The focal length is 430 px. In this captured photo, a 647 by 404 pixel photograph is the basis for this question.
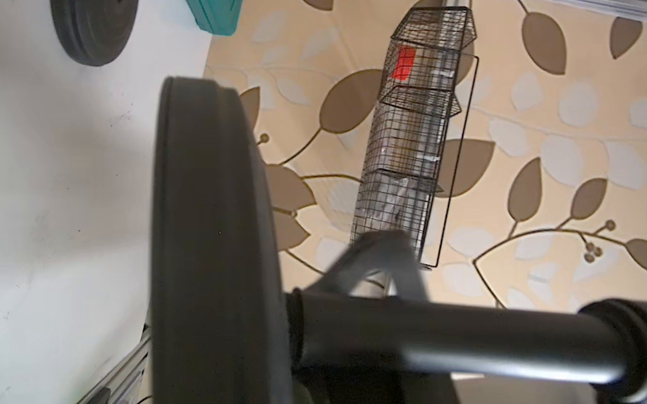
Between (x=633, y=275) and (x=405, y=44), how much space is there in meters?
0.535

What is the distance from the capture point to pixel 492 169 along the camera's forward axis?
2.727 ft

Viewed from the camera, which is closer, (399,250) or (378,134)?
(399,250)

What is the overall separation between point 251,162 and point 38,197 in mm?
284

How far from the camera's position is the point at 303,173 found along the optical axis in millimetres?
799

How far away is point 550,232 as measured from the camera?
2.766 ft

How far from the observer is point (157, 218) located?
0.219 ft

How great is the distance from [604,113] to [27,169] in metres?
0.910

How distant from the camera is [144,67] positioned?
42.6cm

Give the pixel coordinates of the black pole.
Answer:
[453, 338]

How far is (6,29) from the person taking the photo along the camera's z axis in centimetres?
20.8

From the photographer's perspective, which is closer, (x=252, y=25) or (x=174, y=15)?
(x=174, y=15)

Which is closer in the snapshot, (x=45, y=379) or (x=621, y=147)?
(x=45, y=379)

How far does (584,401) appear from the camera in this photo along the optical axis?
0.204 metres

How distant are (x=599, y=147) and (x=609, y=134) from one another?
0.027 meters

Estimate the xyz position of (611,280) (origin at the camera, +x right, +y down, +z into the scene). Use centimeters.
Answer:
(46.5, 11.7, 85.5)

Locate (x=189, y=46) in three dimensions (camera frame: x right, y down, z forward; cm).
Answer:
(-19.2, -20.9, 57.5)

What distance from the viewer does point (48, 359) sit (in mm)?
362
